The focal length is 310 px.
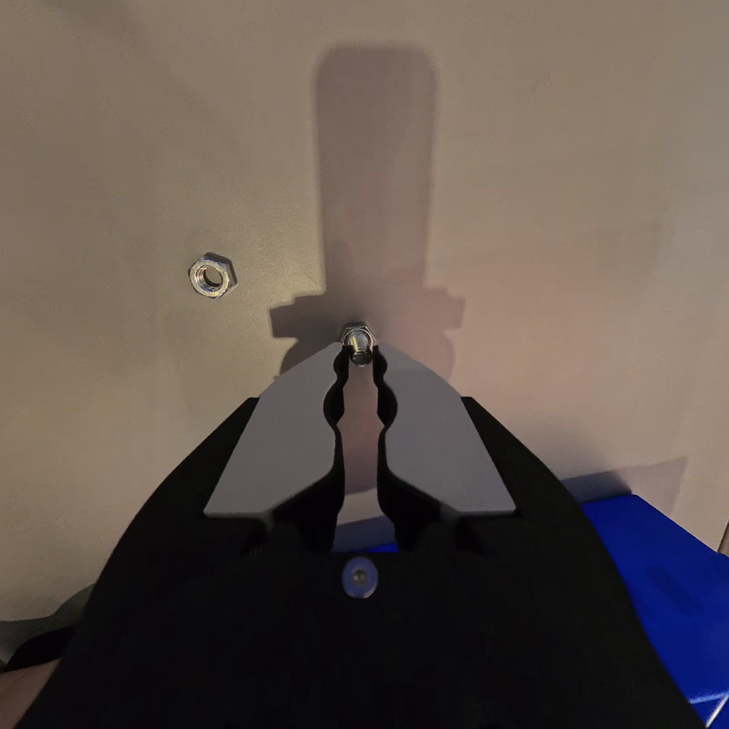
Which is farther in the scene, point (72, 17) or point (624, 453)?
point (624, 453)

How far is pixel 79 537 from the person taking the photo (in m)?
0.193

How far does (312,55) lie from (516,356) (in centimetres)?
16.4

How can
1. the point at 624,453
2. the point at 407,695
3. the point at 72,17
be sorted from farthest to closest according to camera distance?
1. the point at 624,453
2. the point at 72,17
3. the point at 407,695

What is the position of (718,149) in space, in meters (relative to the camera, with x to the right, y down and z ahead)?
(0.161, -0.098, 0.140)

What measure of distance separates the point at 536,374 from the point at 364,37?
17.5 cm

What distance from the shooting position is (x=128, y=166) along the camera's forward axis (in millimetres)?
122

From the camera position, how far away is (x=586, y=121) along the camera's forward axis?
0.131m

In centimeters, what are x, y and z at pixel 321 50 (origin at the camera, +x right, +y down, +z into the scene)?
(-1.6, -11.7, 11.4)

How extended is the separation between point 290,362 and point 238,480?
9.6 cm

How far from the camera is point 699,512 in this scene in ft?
0.795

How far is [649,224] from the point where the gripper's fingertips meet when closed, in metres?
0.154

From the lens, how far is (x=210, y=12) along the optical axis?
107 mm

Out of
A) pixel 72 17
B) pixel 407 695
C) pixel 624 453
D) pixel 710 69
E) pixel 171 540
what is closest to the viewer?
pixel 407 695

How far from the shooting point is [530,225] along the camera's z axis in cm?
14.5

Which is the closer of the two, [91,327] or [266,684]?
[266,684]

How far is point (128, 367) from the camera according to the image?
154 mm

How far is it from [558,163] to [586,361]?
0.106 meters

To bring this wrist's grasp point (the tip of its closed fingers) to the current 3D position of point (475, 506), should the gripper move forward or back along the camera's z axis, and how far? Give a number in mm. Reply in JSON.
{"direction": "back", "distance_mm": 80}

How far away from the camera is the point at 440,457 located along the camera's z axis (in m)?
0.076

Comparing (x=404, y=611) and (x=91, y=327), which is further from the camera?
(x=91, y=327)

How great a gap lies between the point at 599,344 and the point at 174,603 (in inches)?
8.37

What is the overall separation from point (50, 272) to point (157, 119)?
0.081m

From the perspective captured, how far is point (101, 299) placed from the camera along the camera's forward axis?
5.52 inches

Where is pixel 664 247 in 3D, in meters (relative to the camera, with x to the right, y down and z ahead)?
(0.152, -0.059, 0.155)

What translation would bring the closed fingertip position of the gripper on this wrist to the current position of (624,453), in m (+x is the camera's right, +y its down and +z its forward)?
(0.180, 0.067, 0.065)

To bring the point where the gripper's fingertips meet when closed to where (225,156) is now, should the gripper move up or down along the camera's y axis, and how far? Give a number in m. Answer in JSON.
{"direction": "up", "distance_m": 0.078}
